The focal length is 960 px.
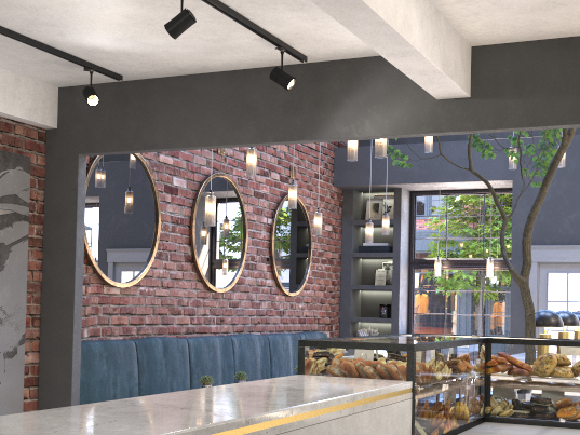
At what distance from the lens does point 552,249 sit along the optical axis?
1128 centimetres

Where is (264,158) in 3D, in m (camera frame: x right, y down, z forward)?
(-0.29, -0.64, 10.51)

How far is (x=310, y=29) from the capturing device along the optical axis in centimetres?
548

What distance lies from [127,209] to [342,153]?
500cm

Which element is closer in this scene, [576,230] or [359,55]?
[359,55]

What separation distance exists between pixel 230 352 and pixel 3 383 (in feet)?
10.5

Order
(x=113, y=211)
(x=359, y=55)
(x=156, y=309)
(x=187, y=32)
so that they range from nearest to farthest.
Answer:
(x=187, y=32) → (x=359, y=55) → (x=113, y=211) → (x=156, y=309)

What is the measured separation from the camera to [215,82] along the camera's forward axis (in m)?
6.47

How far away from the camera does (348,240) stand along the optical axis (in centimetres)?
1268

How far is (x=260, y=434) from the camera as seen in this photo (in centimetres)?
256

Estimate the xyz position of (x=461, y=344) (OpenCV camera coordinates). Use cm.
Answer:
(83, 62, 467)

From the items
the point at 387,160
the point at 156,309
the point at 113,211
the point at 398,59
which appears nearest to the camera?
the point at 398,59

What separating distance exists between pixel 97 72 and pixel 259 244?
4181 mm

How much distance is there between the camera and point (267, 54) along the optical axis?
6020 mm

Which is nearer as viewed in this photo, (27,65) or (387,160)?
(27,65)

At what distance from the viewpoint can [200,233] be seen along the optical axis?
9.10m

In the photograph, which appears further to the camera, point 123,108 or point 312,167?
point 312,167

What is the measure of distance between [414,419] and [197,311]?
17.5 ft

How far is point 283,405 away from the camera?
2.80 m

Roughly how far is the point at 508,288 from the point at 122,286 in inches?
238

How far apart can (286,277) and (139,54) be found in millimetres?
5309

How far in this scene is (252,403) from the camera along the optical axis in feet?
9.31

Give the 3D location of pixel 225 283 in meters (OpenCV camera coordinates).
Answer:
(-0.65, 0.66, 9.56)
